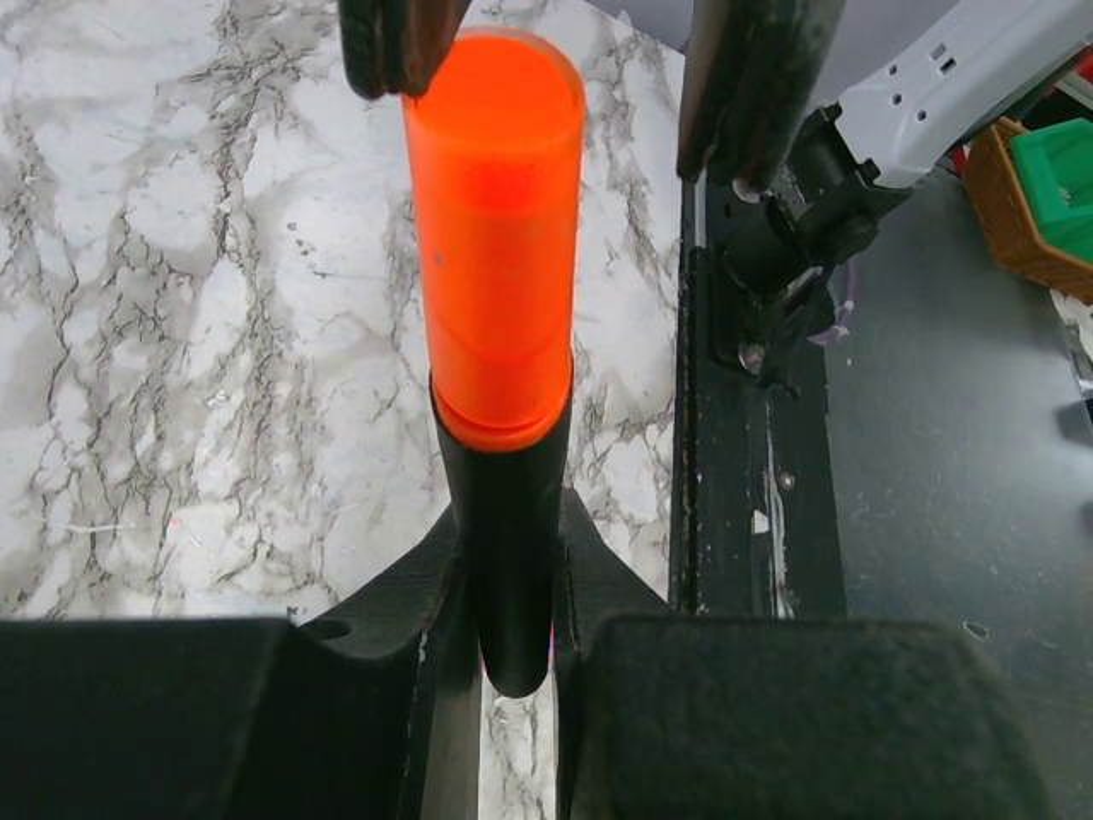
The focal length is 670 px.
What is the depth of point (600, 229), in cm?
51.1
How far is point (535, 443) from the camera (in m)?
0.081
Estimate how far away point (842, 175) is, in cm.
43.2
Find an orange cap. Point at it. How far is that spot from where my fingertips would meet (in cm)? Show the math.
Where the fingertips would meet: at (521, 503), depth ≈ 14.9 cm
Orange cap: at (496, 132), depth ≈ 5.6 cm
Ahead = object depth − fingertip depth = 5.6 − 14.9 = -9.3 cm
Right of the fingertips ≈ 0.2 cm
Down from the fingertips ≈ -4.3 cm
Total distance = √(ahead² + right² + down²) = √((-9.3)² + 0.2² + (-4.3)²) = 10.2 cm
